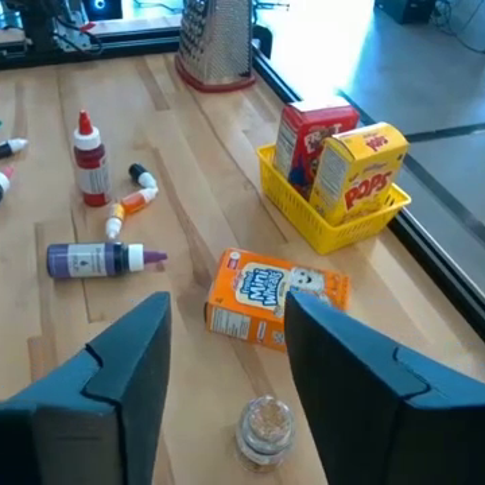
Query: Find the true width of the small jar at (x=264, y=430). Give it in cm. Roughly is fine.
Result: 4 cm
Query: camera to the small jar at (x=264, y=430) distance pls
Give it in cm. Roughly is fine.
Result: 30 cm
